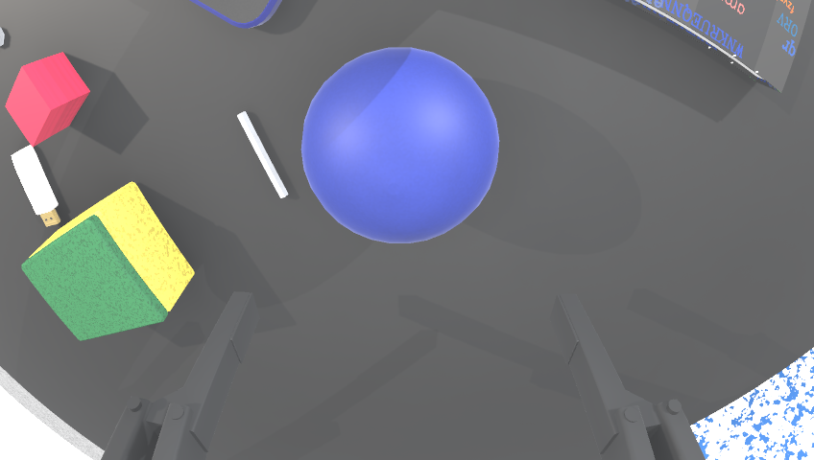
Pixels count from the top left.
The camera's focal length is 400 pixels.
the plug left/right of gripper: left
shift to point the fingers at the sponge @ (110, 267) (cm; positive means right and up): -12.3, +1.1
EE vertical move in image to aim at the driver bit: up
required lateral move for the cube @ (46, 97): left
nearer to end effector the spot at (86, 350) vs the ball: ball
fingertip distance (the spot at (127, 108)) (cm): 14.2
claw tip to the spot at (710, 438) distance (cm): 34.3
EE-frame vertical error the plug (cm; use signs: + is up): +3.9
